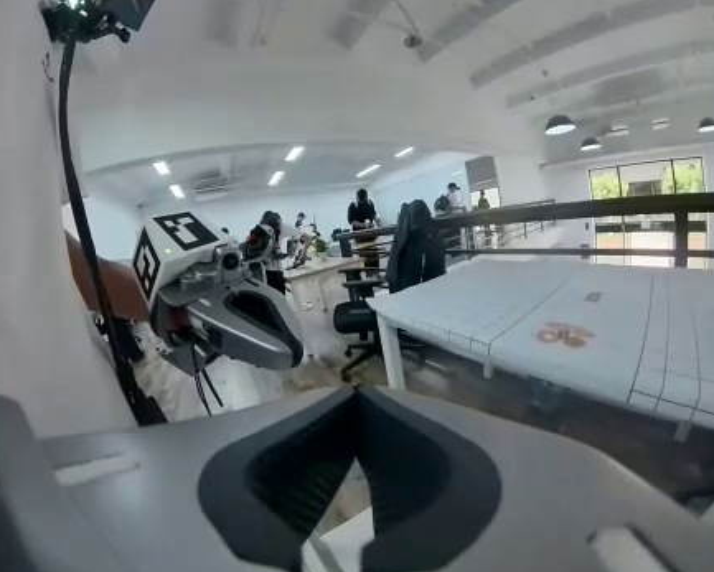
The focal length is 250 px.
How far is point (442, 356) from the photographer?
1867 mm

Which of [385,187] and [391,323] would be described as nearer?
[391,323]

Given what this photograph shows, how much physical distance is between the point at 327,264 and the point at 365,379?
1236 mm

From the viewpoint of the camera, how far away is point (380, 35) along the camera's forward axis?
2.385m

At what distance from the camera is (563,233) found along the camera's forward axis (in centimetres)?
479.6

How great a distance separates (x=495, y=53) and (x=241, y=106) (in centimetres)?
397.9

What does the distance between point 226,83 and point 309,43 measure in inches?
49.59

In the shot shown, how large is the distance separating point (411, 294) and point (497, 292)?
33.6cm

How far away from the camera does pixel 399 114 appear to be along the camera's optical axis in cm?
308.2

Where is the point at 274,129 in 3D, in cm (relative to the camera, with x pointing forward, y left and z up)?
(236.3, 91.2, 170.7)

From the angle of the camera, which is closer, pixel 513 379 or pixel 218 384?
pixel 513 379

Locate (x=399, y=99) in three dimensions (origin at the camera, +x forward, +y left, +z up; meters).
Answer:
(3.052, -0.630, 2.705)

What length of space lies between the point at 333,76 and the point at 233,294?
357.5 cm

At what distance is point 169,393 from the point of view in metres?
1.877

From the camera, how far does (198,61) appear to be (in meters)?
1.836

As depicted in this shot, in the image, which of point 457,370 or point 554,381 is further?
point 457,370

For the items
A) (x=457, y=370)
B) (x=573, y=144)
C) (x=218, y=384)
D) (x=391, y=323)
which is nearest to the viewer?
(x=391, y=323)

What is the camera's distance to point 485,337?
565 millimetres

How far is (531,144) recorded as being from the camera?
14.521 feet

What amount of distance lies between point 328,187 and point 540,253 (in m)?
4.835

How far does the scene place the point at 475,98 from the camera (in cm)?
366.8

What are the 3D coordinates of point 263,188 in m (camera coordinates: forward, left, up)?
(5.170, 2.126, 2.170)

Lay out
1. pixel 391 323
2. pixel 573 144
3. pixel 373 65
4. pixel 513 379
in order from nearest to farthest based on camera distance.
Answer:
pixel 391 323 < pixel 513 379 < pixel 373 65 < pixel 573 144
